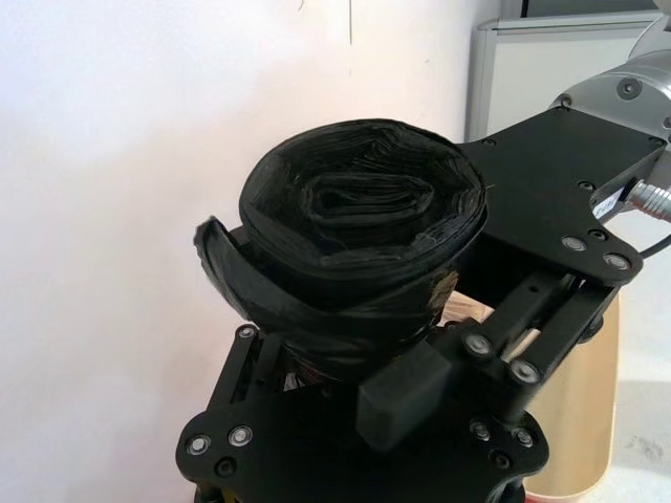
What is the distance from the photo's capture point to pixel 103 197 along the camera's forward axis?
20.7cm

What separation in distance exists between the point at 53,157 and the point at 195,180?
0.277ft

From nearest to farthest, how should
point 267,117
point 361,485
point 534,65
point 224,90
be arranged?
point 361,485 → point 224,90 → point 267,117 → point 534,65

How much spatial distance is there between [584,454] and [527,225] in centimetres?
32.3

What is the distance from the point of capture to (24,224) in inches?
7.07

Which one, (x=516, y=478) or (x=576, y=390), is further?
(x=576, y=390)

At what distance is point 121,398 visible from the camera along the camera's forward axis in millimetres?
237

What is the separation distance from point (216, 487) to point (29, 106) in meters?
0.17

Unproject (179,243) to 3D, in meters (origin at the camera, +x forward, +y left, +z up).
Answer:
(0.255, 0.096, 0.006)

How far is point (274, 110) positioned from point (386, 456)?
27.0 centimetres

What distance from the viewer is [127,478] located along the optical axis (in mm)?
252

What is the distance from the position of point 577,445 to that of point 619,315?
12.8 cm

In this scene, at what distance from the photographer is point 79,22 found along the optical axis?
0.17 meters

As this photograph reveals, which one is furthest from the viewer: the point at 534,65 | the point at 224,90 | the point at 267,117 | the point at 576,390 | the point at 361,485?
the point at 534,65

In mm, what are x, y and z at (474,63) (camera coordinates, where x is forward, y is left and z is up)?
(876, -300, 406)

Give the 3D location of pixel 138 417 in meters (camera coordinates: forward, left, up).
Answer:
(0.251, 0.120, -0.101)

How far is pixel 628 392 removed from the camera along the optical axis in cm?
41.7

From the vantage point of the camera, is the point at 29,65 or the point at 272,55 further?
the point at 272,55

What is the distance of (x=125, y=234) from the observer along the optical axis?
0.22 meters

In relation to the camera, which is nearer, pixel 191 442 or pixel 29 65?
pixel 191 442

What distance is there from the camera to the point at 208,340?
292mm

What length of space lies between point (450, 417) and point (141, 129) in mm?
201

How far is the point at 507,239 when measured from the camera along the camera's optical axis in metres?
0.11
